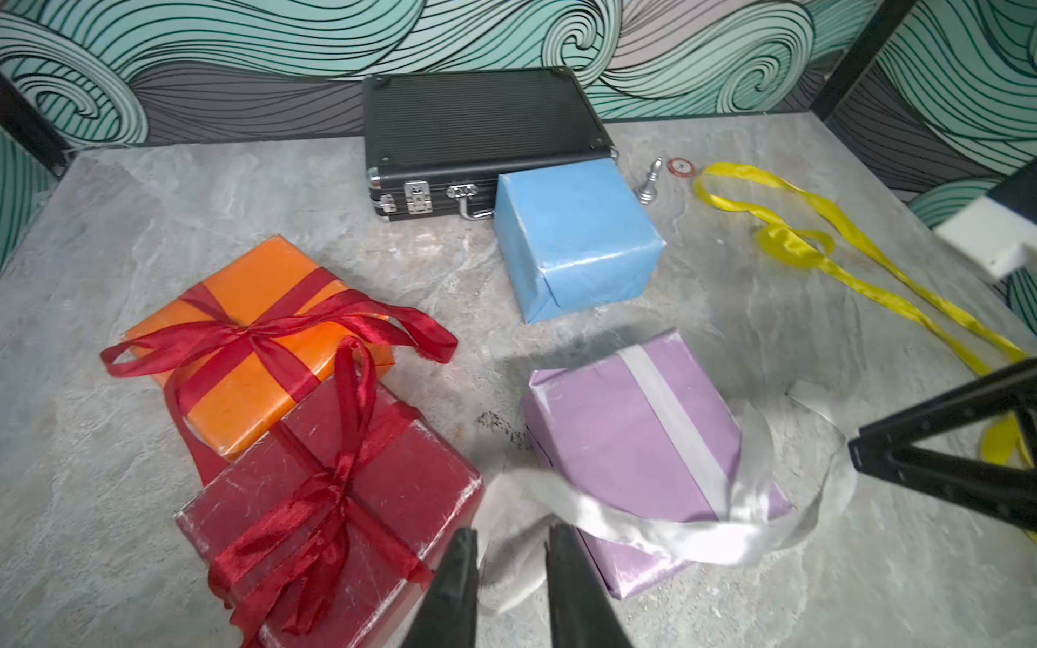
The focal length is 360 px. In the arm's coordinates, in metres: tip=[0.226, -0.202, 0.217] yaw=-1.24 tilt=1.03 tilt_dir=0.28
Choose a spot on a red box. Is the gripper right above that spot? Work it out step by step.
Red box: at (419, 487)
Spot straight below the gripper: (489, 561)
Offset right in the picture ≈ -0.046 m
Offset up in the picture ≈ 0.036 m
Picture right, in the arm's axes = (cos(yaw), sin(yaw)) = (cos(-1.24), sin(-1.24)) = (0.325, -0.946)
Picture up, in the arm's axes = (-sin(yaw), cos(yaw)) = (0.946, 0.325)
Move = offset right × picture right + offset up × picture up = -0.046 × (0.325, -0.946) + 0.036 × (0.946, 0.325) = (0.019, 0.055) m
New position = tip + move = (0.226, -0.202) + (0.019, 0.055) = (0.245, -0.147) m
Length of the move = √(0.019² + 0.055²) = 0.058 m
Lined up (within 0.02 m)? 0.058 ≥ 0.02, so no
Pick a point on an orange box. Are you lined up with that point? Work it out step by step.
Orange box: at (246, 403)
Spot straight below the gripper: (489, 561)
Offset right in the picture ≈ -0.166 m
Offset up in the picture ≈ 0.083 m
Picture right, in the arm's axes = (cos(yaw), sin(yaw)) = (cos(-1.24), sin(-1.24)) = (0.325, -0.946)
Picture up, in the arm's axes = (-sin(yaw), cos(yaw)) = (0.946, 0.325)
Move = offset right × picture right + offset up × picture up = -0.166 × (0.325, -0.946) + 0.083 × (0.946, 0.325) = (0.025, 0.184) m
New position = tip + move = (0.226, -0.202) + (0.025, 0.184) = (0.251, -0.018) m
Length of the move = √(0.025² + 0.184²) = 0.186 m
Lined up (within 0.02 m)? 0.186 ≥ 0.02, so no
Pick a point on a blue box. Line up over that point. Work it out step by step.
Blue box: at (581, 241)
Spot straight below the gripper: (489, 561)
Offset right in the picture ≈ 0.076 m
Offset up in the picture ≈ 0.237 m
Picture right, in the arm's axes = (cos(yaw), sin(yaw)) = (cos(-1.24), sin(-1.24)) = (0.325, -0.946)
Picture up, in the arm's axes = (-sin(yaw), cos(yaw)) = (0.946, 0.325)
Move = offset right × picture right + offset up × picture up = 0.076 × (0.325, -0.946) + 0.237 × (0.946, 0.325) = (0.249, 0.005) m
New position = tip + move = (0.226, -0.202) + (0.249, 0.005) = (0.475, -0.197) m
Length of the move = √(0.249² + 0.005²) = 0.249 m
Lined up before the move (within 0.02 m)? 0.249 ≥ 0.02, so no
